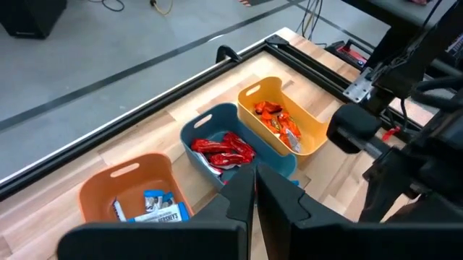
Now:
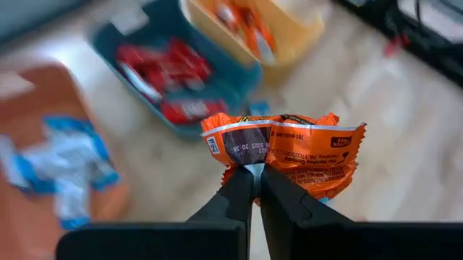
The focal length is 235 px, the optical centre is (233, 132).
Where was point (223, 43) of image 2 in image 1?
[266, 138]
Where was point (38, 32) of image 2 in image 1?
[133, 123]
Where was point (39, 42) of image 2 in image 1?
[133, 130]
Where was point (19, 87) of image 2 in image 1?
[133, 167]
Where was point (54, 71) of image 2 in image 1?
[158, 158]
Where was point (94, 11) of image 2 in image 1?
[169, 107]
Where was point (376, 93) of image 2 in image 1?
hidden
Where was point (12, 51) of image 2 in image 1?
[115, 137]
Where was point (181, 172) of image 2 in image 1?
hidden
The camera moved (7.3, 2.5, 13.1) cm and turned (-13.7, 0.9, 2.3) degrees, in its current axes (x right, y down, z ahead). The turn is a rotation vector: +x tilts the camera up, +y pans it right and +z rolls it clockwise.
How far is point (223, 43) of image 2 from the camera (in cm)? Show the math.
In image 1: (266, 138)
Lens distortion: small
With the camera's turn undone = (266, 138) rotated by (13.7, -0.9, -2.3) degrees = (262, 80)
Parallax in x = 262 - 223 = 39 px
Pixels from centre = 262 - 233 = 29 px
Depth = (focal length * move right - pixels from centre * move ahead) / parallax = (235 * 7.3 - 29 * 13.1) / 39 = (1715.5 - 379.9) / 39 = 1335.6 / 39 = 34.2 cm
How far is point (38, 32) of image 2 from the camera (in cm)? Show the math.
In image 1: (133, 123)
Lens distortion: small
With the camera's turn undone = (133, 123) rotated by (13.7, -0.9, -2.3) degrees = (123, 69)
Parallax in x = 123 - 38 = 85 px
Pixels from centre = 123 - 233 = -110 px
Depth = (focal length * move right - pixels from centre * move ahead) / parallax = (235 * 7.3 - (-110) * 13.1) / 85 = (1715.5 - (-1441)) / 85 = 3156.5 / 85 = 37.1 cm
